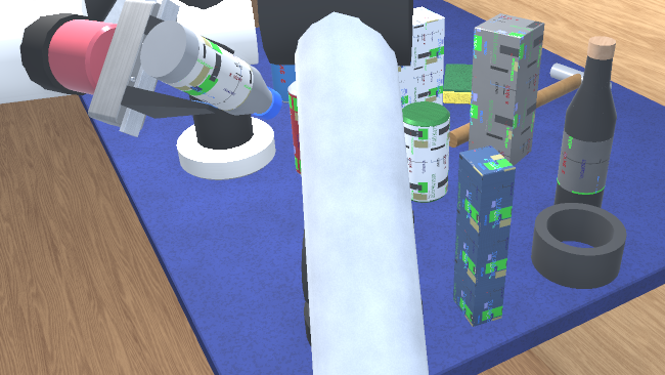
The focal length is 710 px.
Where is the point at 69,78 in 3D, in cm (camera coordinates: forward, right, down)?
(71.4, -25.8, -10.7)

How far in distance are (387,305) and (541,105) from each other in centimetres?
81.6

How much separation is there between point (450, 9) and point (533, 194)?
760mm

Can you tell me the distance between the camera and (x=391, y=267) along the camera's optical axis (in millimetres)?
435

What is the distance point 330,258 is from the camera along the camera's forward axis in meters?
0.44

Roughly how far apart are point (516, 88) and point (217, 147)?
42.6 cm

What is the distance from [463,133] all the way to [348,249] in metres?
0.66

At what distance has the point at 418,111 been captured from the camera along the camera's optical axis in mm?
906

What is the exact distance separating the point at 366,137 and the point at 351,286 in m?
0.10

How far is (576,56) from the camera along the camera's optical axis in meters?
1.32

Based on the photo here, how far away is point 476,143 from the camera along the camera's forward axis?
1020 mm

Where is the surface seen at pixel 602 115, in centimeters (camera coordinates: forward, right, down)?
(81.4, 31.7, -8.5)

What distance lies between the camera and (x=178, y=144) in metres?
1.05

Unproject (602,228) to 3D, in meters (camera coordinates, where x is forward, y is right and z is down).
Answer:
(0.822, 0.319, 0.049)

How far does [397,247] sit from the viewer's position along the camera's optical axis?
441 mm

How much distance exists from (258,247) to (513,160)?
38.5 centimetres

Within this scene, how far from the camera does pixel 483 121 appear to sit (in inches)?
39.10

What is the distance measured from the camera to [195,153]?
102.4 centimetres
